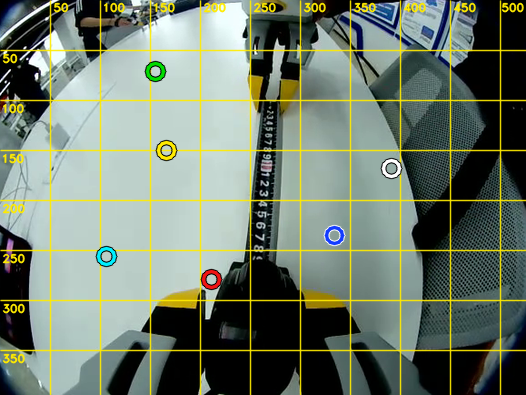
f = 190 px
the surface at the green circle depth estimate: 12.7 in
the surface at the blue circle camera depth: 7.1 in
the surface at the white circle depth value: 8.6 in
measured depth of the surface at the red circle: 6.2 in
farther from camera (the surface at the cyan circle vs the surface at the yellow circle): the surface at the yellow circle
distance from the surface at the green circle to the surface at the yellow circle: 11.1 in
